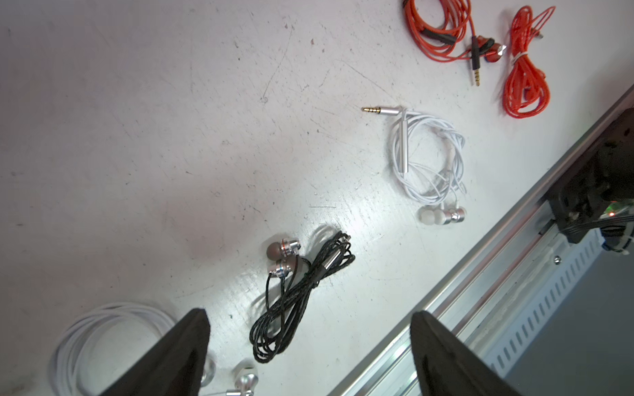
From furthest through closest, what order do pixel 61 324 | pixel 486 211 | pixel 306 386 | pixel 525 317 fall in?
pixel 525 317
pixel 486 211
pixel 306 386
pixel 61 324

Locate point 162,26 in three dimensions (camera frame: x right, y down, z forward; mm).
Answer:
(-93, -97, 135)

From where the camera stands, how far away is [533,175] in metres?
0.251

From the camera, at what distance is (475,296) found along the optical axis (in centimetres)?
22.8

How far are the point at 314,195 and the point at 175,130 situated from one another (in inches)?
3.87

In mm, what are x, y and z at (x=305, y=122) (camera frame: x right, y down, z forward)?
(-8, -52, 166)

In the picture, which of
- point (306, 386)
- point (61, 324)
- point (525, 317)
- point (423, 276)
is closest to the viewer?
point (61, 324)

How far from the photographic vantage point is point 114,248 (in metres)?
0.133

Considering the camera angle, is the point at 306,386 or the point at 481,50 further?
the point at 481,50

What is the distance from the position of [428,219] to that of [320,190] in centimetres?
9.9

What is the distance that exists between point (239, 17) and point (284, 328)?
196mm

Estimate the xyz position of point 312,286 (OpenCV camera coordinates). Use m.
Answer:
(-0.003, 0.058, 0.162)

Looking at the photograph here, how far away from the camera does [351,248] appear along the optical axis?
183 mm

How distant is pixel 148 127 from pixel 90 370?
135 mm

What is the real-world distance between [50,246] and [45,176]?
0.117 feet

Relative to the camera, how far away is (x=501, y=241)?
0.238 m

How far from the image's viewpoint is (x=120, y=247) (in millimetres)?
133

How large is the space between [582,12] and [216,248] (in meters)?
0.462

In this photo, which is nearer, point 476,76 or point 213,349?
point 213,349

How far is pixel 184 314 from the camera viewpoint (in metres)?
0.146

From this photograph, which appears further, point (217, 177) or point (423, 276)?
point (423, 276)

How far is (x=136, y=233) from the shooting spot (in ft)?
0.445

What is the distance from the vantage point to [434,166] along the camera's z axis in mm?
206
